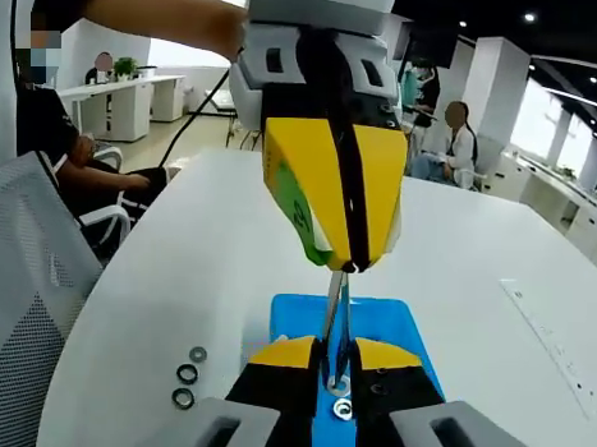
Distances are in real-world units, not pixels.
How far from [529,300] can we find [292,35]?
1.605 feet

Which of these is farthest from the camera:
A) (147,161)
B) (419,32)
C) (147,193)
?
(147,161)

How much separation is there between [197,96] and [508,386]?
15.578 ft

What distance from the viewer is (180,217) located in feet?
1.240

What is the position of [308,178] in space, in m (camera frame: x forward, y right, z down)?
(0.086, 0.003, -0.015)

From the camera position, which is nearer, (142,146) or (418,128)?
(418,128)

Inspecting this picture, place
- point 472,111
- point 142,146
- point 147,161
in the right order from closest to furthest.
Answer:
1. point 147,161
2. point 142,146
3. point 472,111

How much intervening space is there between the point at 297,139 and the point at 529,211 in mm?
1098

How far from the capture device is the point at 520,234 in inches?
21.24

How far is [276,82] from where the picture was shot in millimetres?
99

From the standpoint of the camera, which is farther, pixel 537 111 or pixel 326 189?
pixel 537 111

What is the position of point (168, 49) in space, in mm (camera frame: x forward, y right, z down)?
(3461, -2322, -2860)

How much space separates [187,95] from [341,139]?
4.700 meters

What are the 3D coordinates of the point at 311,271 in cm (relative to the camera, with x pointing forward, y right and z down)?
(32.9, 1.5, 5.9)

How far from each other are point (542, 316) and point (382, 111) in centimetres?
43.8

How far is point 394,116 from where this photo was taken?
104mm

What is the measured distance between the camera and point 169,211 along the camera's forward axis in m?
0.385

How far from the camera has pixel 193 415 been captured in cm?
5.1

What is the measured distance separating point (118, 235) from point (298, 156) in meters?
0.813

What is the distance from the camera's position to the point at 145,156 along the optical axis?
7.826 ft

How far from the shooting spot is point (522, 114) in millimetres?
3254

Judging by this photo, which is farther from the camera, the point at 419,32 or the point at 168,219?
the point at 419,32

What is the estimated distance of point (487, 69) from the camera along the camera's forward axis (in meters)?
2.756
